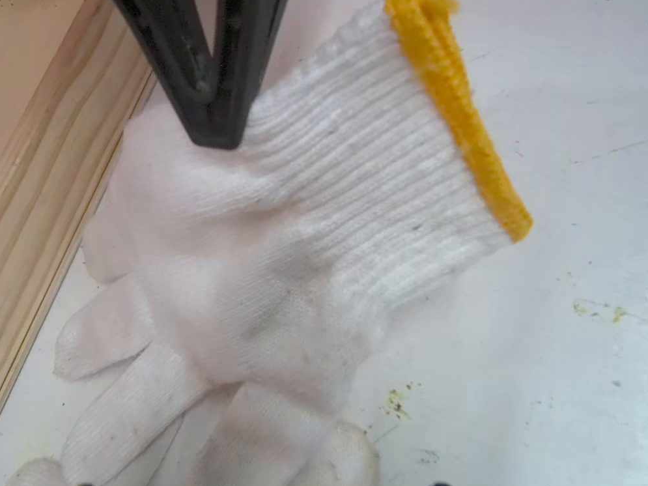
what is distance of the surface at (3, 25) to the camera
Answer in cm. Approx. 34.2 centimetres.
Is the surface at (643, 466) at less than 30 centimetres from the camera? Yes.
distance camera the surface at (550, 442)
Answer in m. Approx. 0.145 metres.
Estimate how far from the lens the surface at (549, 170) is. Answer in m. Approx. 0.178 metres.
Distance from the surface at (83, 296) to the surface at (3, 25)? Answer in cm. Approx. 27.5 centimetres.
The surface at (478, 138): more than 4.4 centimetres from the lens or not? Yes.
